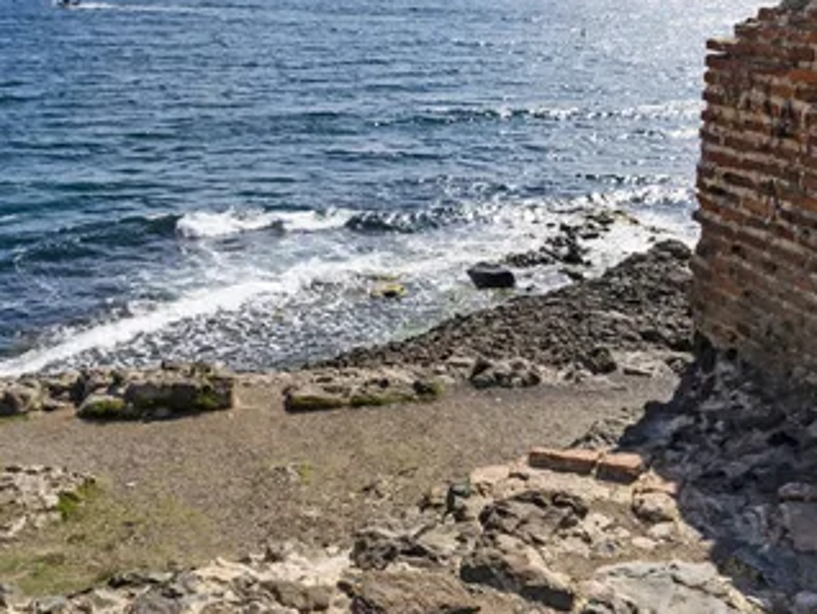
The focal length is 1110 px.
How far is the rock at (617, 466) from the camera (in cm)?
750.0
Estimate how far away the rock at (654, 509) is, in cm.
690.6
